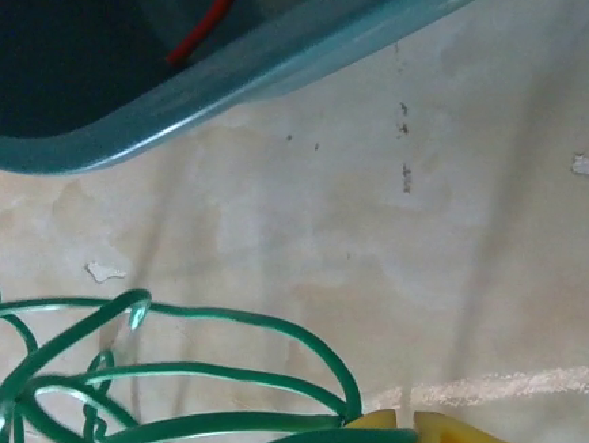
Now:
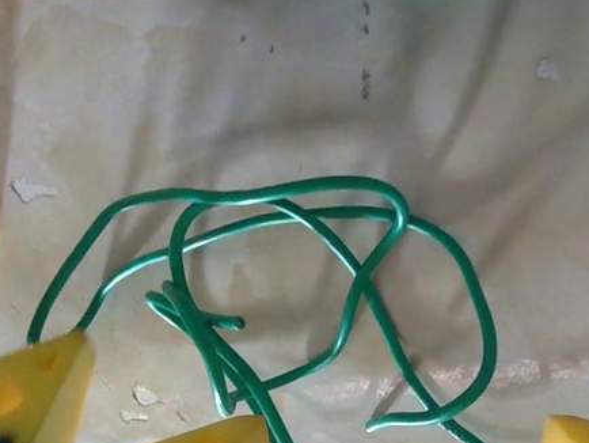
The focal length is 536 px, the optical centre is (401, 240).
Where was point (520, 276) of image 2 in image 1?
[564, 358]
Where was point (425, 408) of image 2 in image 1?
out of view
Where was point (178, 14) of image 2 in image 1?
[229, 116]
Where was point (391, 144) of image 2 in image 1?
[433, 235]
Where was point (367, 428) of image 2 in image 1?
out of view
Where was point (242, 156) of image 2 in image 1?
[293, 245]
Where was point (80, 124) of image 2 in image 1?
[145, 214]
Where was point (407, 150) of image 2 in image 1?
[449, 240]
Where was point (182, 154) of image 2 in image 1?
[238, 242]
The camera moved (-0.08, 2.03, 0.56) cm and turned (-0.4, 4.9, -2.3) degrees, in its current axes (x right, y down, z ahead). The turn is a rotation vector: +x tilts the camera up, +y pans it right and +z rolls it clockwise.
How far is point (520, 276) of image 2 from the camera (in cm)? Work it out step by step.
Same point in image 1: (564, 358)
Lens distortion: small
Without the rotation = (564, 358) rotated by (0.4, -4.9, 2.3) degrees = (510, 357)
Shift in y = 357 - 276 = 81 px
Pixels from centre = 357 - 240 = 117 px
Depth = (focal length · move down - pixels from centre · move ahead) / shift = (536 · 2.03 - 117 · 0.56) / 81 = (1088.08 - 65.52) / 81 = 1022.56 / 81 = 12.6 cm
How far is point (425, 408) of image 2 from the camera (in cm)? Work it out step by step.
Same point in image 1: out of view, so can't triangulate
Depth ≈ 14.0 cm
